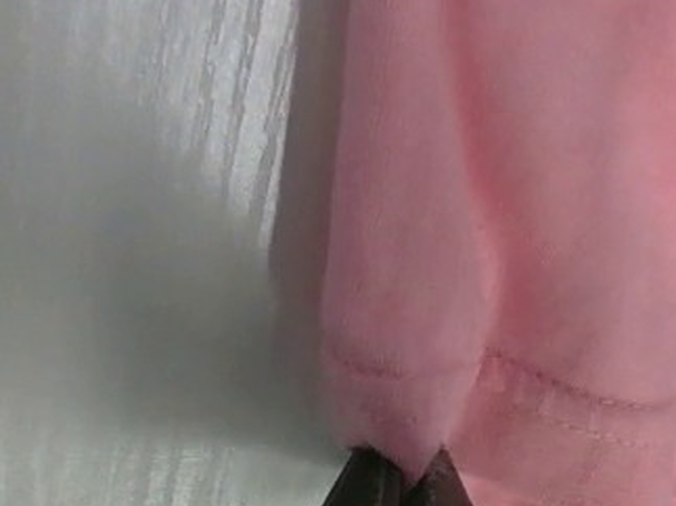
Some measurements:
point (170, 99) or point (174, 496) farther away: Point (174, 496)
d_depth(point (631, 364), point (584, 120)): 21 millimeters
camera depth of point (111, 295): 115 millimeters
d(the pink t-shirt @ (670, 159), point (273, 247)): 66 millimeters
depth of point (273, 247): 121 millimeters
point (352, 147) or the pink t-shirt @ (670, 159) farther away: The pink t-shirt @ (670, 159)
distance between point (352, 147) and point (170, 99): 24 millimeters
